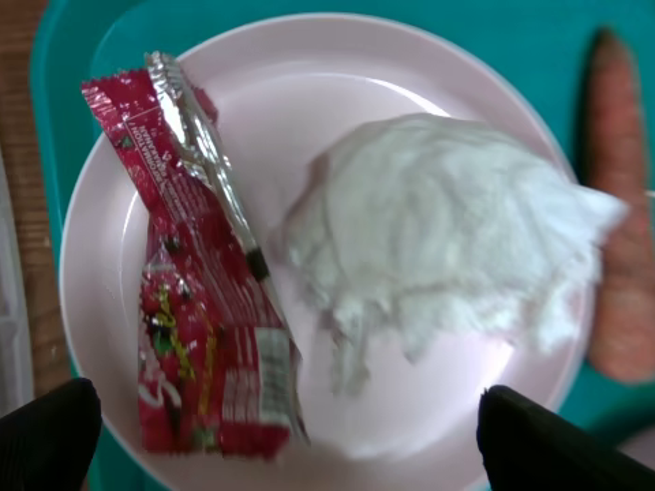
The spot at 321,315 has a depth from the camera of 6.9 in.
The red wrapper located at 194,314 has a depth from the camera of 6.1 in.
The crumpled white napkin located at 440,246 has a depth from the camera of 5.6 in.
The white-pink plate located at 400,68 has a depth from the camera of 6.2 in.
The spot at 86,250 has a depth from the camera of 5.9 in.
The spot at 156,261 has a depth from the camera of 5.9 in.
